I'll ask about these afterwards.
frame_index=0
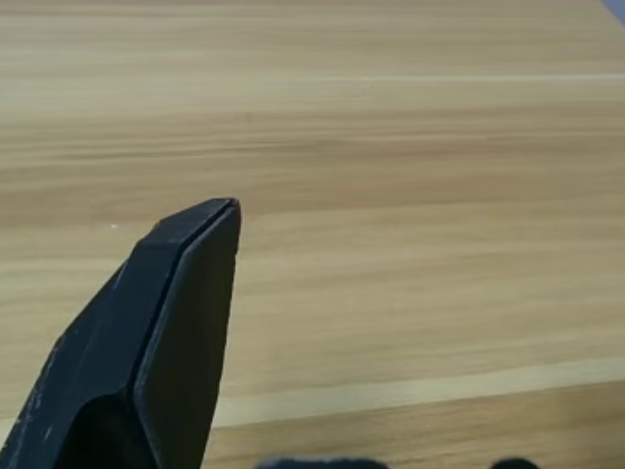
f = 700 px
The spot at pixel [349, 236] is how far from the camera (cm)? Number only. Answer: 22.7
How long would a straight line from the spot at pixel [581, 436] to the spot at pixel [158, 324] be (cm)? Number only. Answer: 12.9
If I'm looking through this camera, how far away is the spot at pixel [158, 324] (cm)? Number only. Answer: 8.9
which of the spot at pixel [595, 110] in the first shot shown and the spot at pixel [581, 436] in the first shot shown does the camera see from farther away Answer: spot at pixel [595, 110] in the first shot shown
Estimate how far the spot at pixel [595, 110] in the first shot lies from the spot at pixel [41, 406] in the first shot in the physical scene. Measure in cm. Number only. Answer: 27.4
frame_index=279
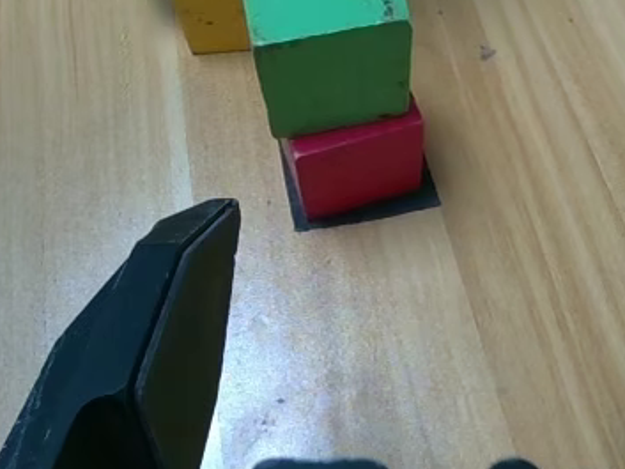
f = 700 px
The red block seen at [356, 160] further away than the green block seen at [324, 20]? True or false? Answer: True
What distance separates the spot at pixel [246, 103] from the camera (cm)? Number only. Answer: 25.1
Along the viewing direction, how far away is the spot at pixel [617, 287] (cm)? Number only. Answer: 21.0
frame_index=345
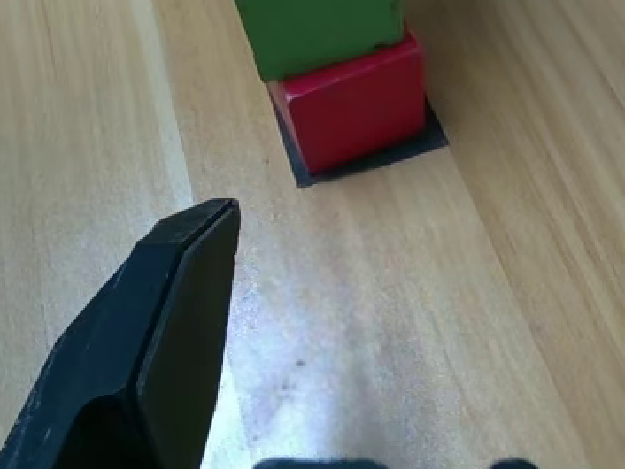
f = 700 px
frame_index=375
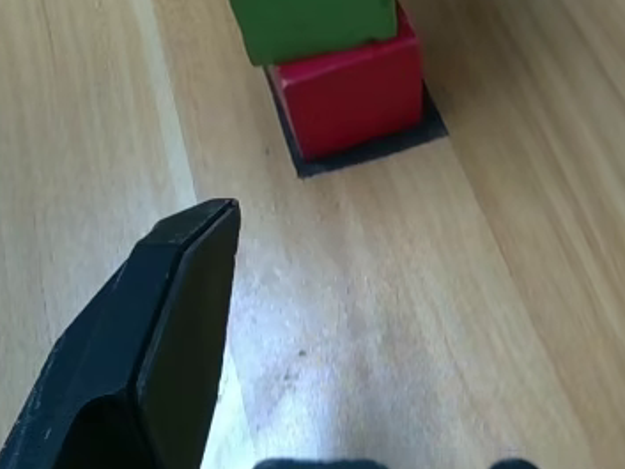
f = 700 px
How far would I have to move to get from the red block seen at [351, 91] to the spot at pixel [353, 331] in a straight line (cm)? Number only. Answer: 6.5
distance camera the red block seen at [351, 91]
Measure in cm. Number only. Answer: 18.9
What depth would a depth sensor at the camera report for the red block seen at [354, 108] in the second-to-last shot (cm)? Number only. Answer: 19.2
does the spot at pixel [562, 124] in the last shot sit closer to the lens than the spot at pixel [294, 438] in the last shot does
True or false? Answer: False
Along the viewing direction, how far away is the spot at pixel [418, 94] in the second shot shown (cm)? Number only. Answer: 24.8
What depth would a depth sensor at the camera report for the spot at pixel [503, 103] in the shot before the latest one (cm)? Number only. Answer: 21.6
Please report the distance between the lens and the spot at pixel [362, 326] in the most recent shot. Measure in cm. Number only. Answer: 19.0
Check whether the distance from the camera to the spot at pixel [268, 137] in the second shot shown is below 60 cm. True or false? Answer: True
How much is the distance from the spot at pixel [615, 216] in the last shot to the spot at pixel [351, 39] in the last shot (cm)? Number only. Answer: 9.0
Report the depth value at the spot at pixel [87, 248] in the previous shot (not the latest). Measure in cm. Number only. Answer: 21.2
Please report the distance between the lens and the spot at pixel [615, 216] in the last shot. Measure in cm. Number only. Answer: 19.3
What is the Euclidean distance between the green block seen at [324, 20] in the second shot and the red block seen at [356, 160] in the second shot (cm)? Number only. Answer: 5.0
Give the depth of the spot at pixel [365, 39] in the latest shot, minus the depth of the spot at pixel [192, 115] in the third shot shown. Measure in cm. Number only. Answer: -4.9
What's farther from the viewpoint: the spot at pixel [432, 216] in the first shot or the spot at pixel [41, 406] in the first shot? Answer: spot at pixel [432, 216] in the first shot
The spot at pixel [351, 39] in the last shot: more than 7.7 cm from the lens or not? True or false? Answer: True
